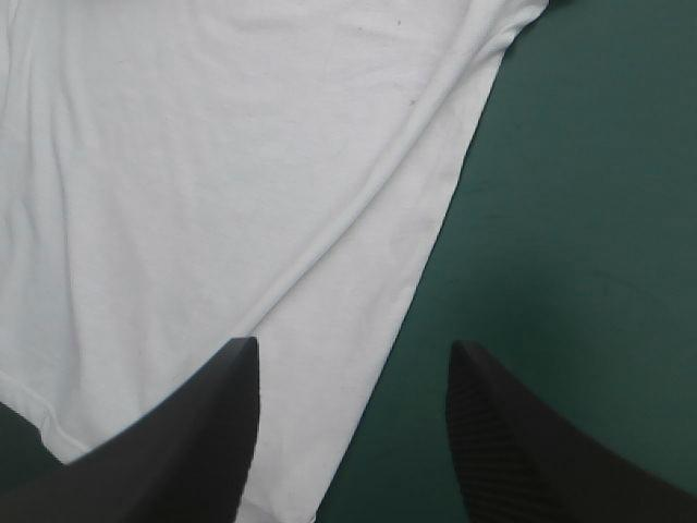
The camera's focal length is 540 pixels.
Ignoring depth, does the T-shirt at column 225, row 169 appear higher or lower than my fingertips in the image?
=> The T-shirt at column 225, row 169 is higher in the image.
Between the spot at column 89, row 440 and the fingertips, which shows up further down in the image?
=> The spot at column 89, row 440 is further down in the image.
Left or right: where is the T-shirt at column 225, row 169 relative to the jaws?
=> Looks like left.
